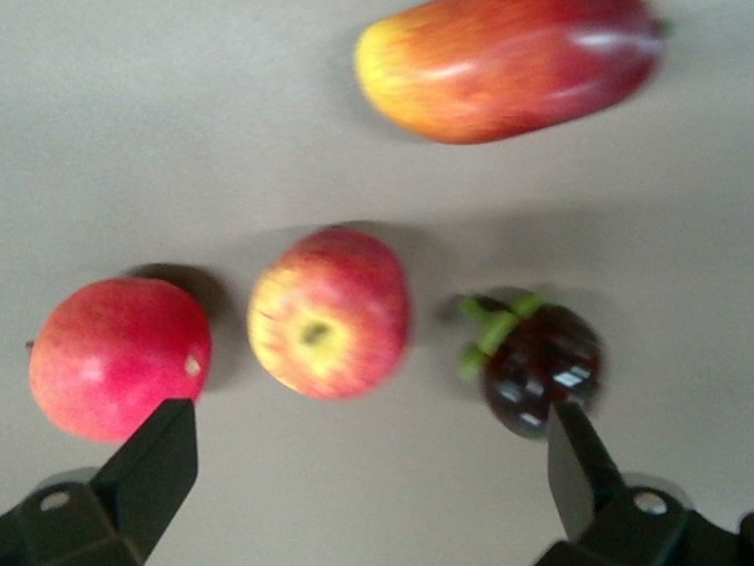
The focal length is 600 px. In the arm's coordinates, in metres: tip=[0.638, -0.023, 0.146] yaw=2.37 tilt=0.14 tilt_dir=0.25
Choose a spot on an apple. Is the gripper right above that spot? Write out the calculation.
Apple: pixel (329, 314)
Going straight down, the gripper lands at: (401, 308)
Offset right in the picture ~ -0.029 m
Offset up in the picture ~ 0.001 m
Picture right, in the arm's axes = (cos(yaw), sin(yaw)) = (cos(2.37), sin(2.37)) = (-0.717, 0.697)
Picture up, in the arm's axes = (-sin(yaw), cos(yaw)) = (-0.697, -0.717)
Move = offset right * picture right + offset up * picture up = -0.029 * (-0.717, 0.697) + 0.001 * (-0.697, -0.717) = (0.020, -0.021) m
Goal = tip + move = (0.638, -0.023) + (0.020, -0.021) = (0.658, -0.044) m
Distance to move = sqrt(0.020**2 + (-0.021)**2) = 0.029 m
Lined up (within 0.02 m)? 0.029 >= 0.02, so no
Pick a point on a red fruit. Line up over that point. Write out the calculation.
Red fruit: pixel (121, 356)
Going straight down, the gripper lands at: (401, 308)
Offset right in the picture ~ -0.120 m
Offset up in the picture ~ -0.018 m
Picture right, in the arm's axes = (cos(yaw), sin(yaw)) = (cos(2.37), sin(2.37)) = (-0.717, 0.697)
Picture up, in the arm's axes = (-sin(yaw), cos(yaw)) = (-0.697, -0.717)
Move = offset right * picture right + offset up * picture up = -0.120 * (-0.717, 0.697) + (-0.018) * (-0.697, -0.717) = (0.099, -0.071) m
Goal = tip + move = (0.638, -0.023) + (0.099, -0.071) = (0.737, -0.094) m
Distance to move = sqrt(0.099**2 + (-0.071)**2) = 0.122 m
Lined up before moving (within 0.02 m)? 0.122 >= 0.02, so no
